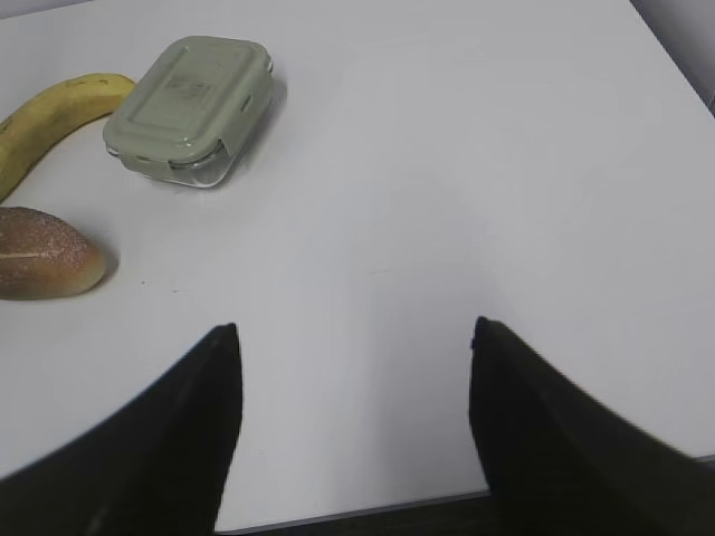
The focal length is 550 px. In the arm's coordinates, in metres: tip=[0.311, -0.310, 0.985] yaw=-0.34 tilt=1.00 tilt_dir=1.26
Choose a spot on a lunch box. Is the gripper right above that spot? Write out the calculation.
Lunch box: pixel (192, 106)
Where the gripper would land: (368, 509)
Offset right in the picture ≈ -0.128 m
Offset up in the picture ≈ 0.284 m
Picture right, in the arm's axes = (cos(yaw), sin(yaw)) = (cos(-0.34), sin(-0.34)) = (0.943, -0.333)
Picture up, in the arm's axes = (-sin(yaw), cos(yaw)) = (0.333, 0.943)
Move = offset right × picture right + offset up × picture up = -0.128 × (0.943, -0.333) + 0.284 × (0.333, 0.943) = (-0.026, 0.310) m
New position = tip + move = (0.311, -0.310) + (-0.026, 0.310) = (0.285, 0.000) m
Length of the move = √((-0.026)² + 0.310²) = 0.311 m
Lined up (within 0.02 m)? 0.311 ≥ 0.02, so no
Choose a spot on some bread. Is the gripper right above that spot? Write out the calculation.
Bread: pixel (44, 256)
Where the gripper would land: (368, 509)
Offset right in the picture ≈ -0.217 m
Offset up in the picture ≈ 0.162 m
Picture right, in the arm's axes = (cos(yaw), sin(yaw)) = (cos(-0.34), sin(-0.34)) = (0.943, -0.333)
Picture up, in the arm's axes = (-sin(yaw), cos(yaw)) = (0.333, 0.943)
Move = offset right × picture right + offset up × picture up = -0.217 × (0.943, -0.333) + 0.162 × (0.333, 0.943) = (-0.151, 0.225) m
New position = tip + move = (0.311, -0.310) + (-0.151, 0.225) = (0.160, -0.085) m
Length of the move = √((-0.151)² + 0.225²) = 0.271 m
Lined up (within 0.02 m)? 0.271 ≥ 0.02, so no
